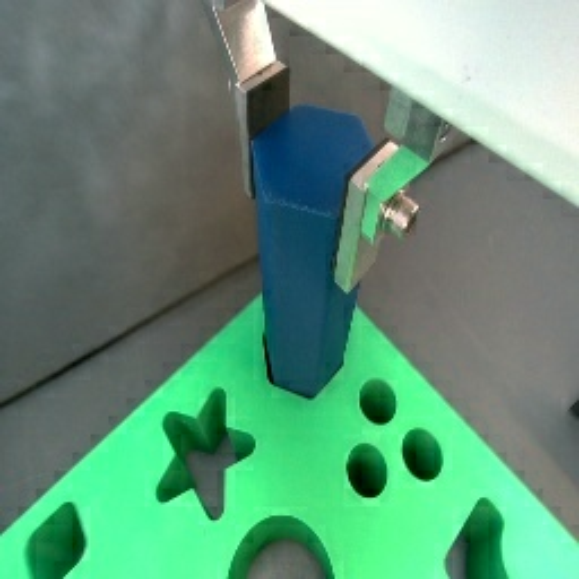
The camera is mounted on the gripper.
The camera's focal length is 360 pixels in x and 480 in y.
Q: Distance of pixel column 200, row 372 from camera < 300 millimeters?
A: Yes.
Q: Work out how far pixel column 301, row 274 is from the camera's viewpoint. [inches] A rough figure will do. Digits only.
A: 6
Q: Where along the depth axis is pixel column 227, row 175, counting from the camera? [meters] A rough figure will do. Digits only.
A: 0.30
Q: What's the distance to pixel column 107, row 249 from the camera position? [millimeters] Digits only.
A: 278
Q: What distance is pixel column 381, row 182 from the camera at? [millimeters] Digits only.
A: 108
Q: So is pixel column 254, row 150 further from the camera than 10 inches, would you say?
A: No.
